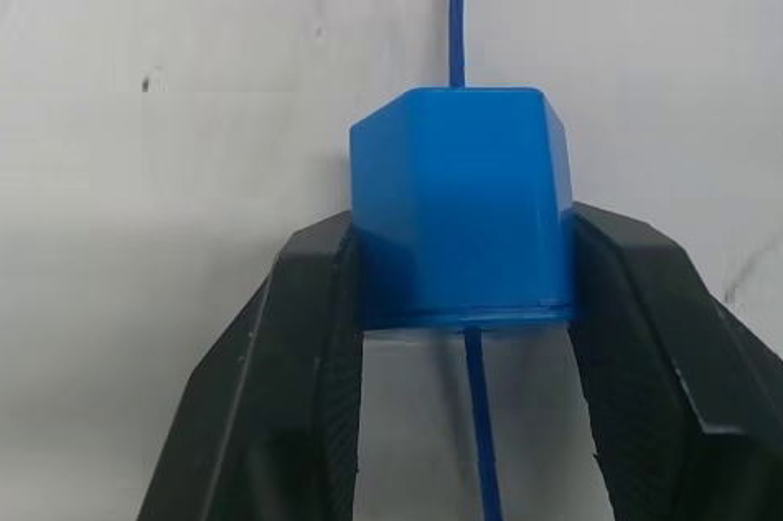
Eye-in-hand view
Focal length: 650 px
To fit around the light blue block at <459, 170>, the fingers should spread 2.9 centimeters.
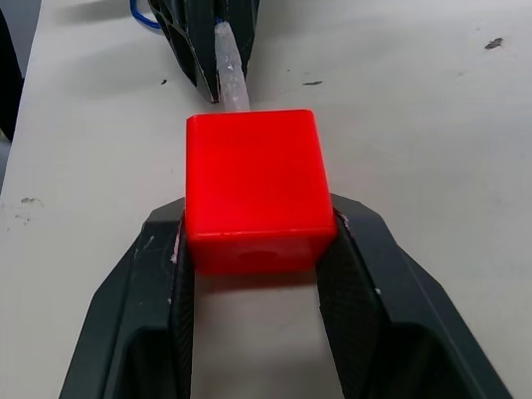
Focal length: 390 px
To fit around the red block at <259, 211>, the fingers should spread 2.8 centimeters.
